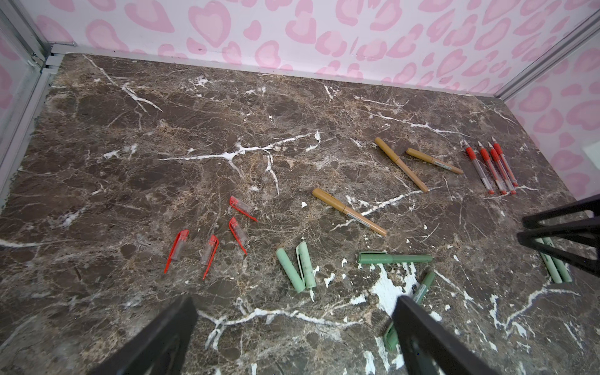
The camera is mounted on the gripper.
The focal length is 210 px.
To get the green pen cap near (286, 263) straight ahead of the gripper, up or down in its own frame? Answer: down
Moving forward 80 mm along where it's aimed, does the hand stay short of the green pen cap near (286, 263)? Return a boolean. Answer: true
